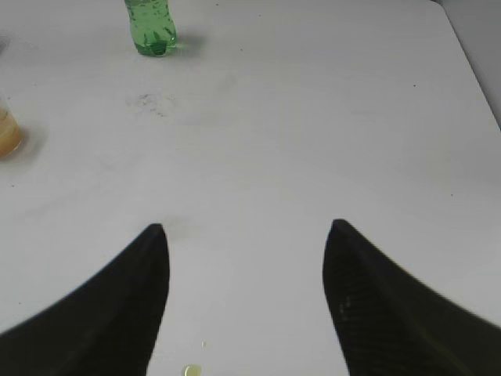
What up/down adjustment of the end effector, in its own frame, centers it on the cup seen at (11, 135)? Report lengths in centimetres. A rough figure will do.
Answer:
6 centimetres down
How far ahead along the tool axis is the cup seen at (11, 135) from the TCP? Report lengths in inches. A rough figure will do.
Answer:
12 inches
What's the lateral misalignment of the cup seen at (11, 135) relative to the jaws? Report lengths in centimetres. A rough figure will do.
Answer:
26 centimetres to the left
